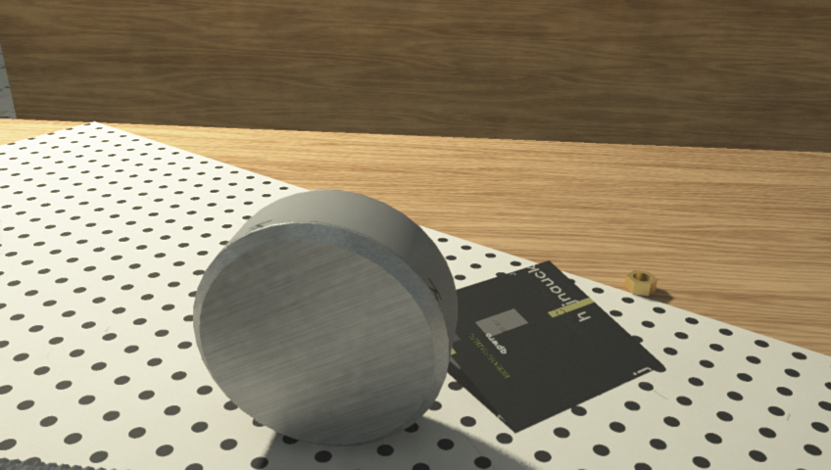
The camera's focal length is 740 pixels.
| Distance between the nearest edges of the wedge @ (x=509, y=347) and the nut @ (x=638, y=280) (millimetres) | 33 mm |
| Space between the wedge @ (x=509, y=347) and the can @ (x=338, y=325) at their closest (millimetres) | 21 mm |
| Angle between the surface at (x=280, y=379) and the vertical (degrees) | 0° |
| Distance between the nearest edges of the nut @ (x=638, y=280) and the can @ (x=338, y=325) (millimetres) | 130 mm |
